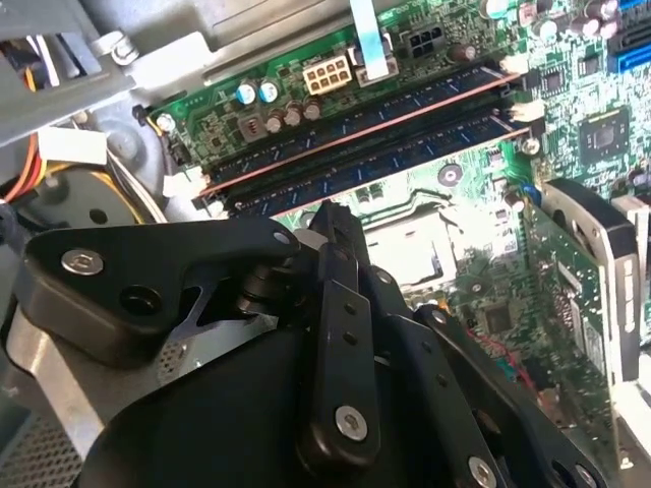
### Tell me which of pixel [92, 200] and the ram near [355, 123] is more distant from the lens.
Pixel [92, 200]

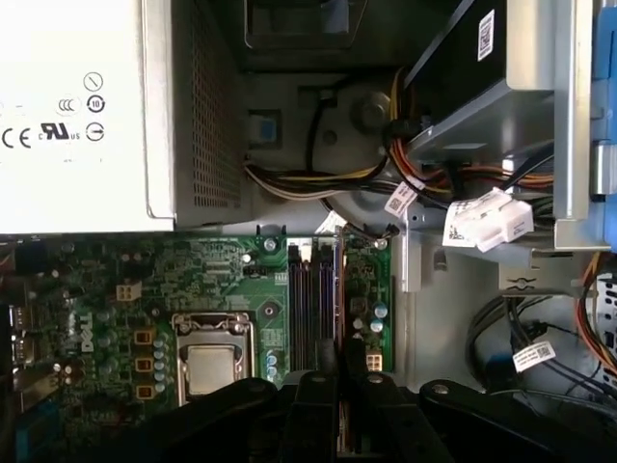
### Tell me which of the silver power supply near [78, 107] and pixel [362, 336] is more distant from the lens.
Pixel [362, 336]

